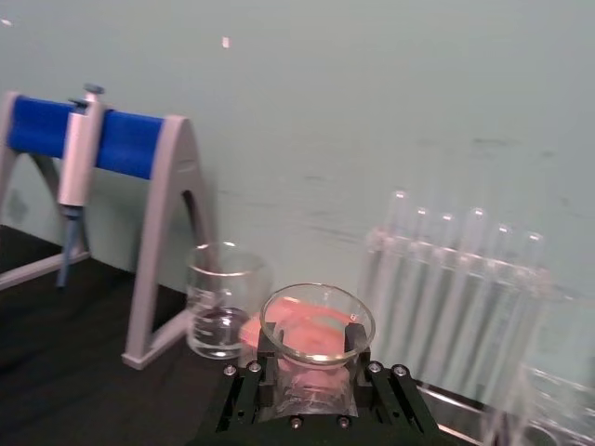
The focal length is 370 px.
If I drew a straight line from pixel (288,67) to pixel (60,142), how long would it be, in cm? approximately 29.7 centimetres
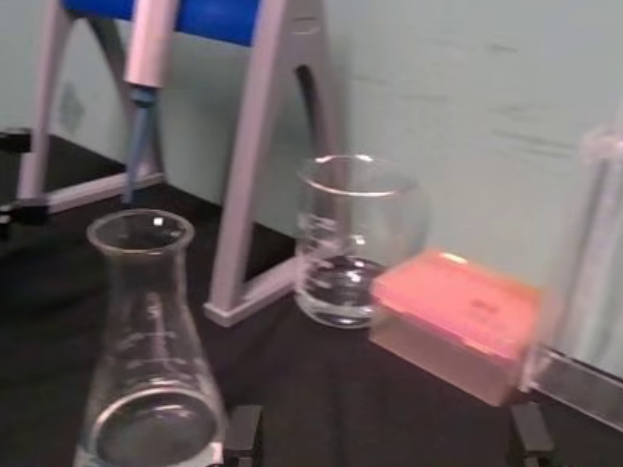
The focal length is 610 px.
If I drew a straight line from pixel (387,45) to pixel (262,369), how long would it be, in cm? approximately 27.3 centimetres
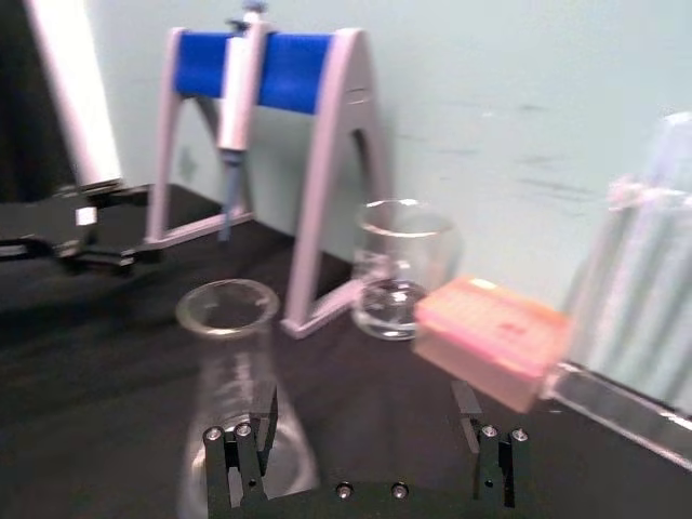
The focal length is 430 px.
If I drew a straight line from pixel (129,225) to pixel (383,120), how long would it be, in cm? approximately 42.7 centimetres
